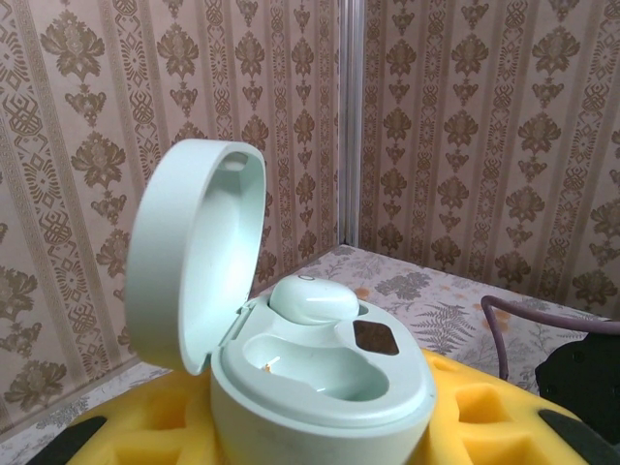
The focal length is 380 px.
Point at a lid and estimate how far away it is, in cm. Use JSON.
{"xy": [197, 171], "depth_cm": 6.7}
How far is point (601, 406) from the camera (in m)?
0.202
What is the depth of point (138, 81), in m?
0.514
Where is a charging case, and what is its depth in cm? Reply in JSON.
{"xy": [304, 417], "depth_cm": 5.9}
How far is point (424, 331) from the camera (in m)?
0.618
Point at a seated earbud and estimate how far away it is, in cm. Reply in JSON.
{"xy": [304, 299], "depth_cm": 9.0}
